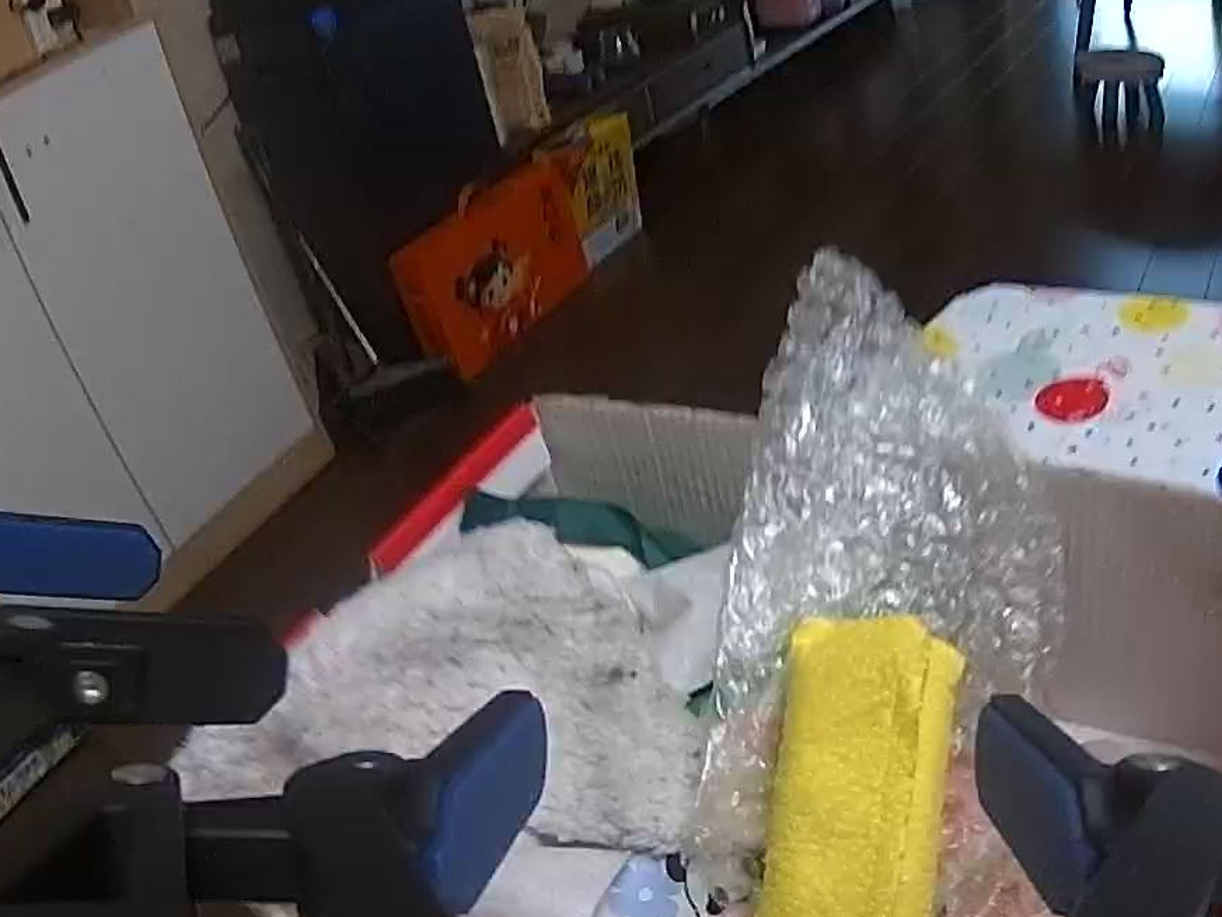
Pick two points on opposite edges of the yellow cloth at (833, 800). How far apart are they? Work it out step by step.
True size ≈ 4.0 cm
Edge pixels: (770, 792), (941, 816)
Size in pixels = sqrt((941 - 770)^2 + (816 - 792)^2) = 173 px
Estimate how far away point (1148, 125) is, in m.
2.70
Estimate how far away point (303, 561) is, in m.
1.72
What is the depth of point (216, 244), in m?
1.67
